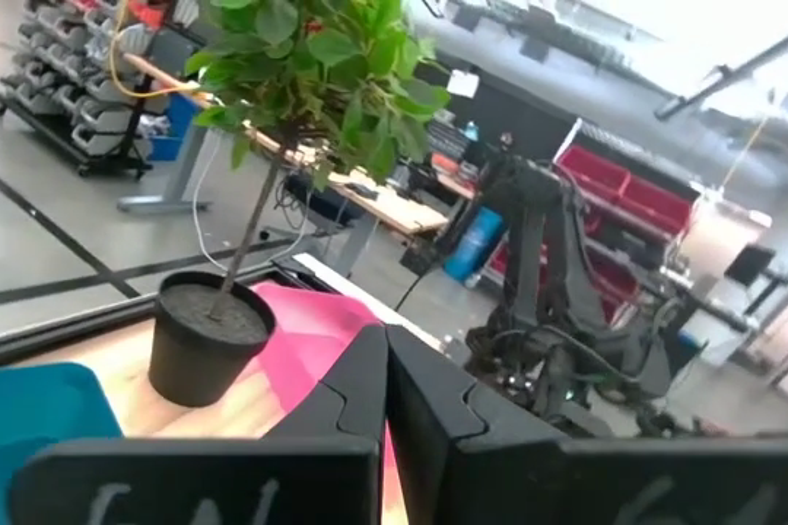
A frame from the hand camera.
Question: Would lining up on the plant mean heading right?
(A) No
(B) Yes
Answer: A

Question: Given the gripper's current pointing direction, how far ahead of the fingertips is the plant?
(A) 0.41 m
(B) 0.26 m
Answer: B

Question: Which way, up or down in the wrist camera picture, should the jaws move so they point straight at the plant?
(A) down
(B) up
Answer: B

